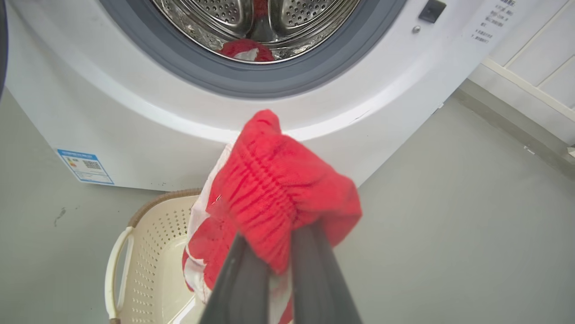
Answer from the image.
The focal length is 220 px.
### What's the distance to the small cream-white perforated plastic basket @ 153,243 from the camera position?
around 0.398 metres

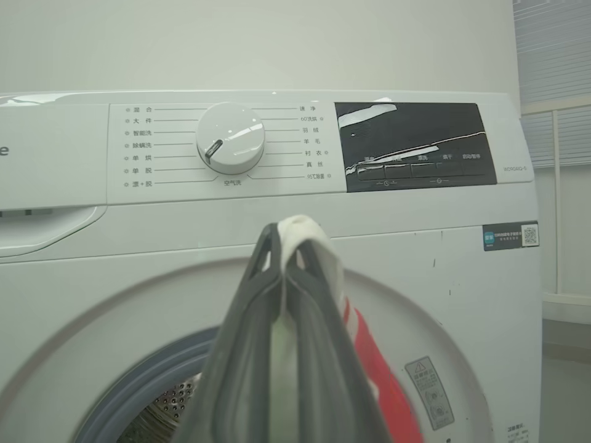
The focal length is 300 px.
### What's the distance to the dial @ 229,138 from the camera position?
around 0.235 metres

